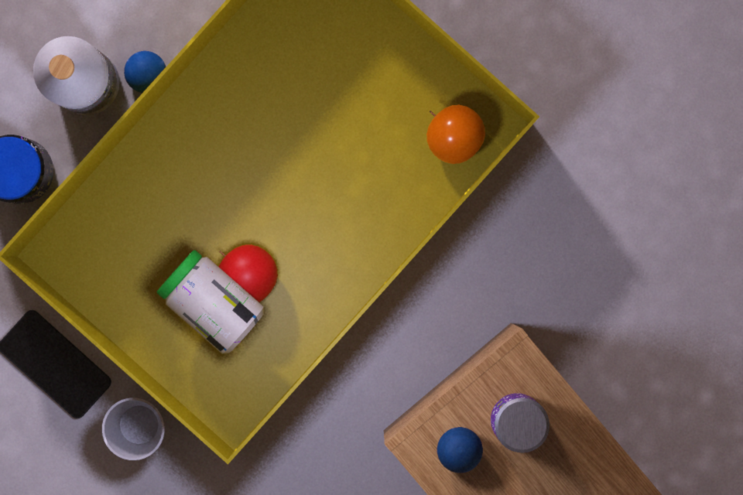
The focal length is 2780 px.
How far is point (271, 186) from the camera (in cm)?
374.0
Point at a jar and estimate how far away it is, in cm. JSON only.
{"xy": [210, 302], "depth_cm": 359.5}
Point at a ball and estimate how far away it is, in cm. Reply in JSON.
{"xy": [460, 449], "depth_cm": 340.5}
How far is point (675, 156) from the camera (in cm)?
374.4
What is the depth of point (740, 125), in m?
3.744
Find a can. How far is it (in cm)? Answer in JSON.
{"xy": [519, 422], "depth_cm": 334.0}
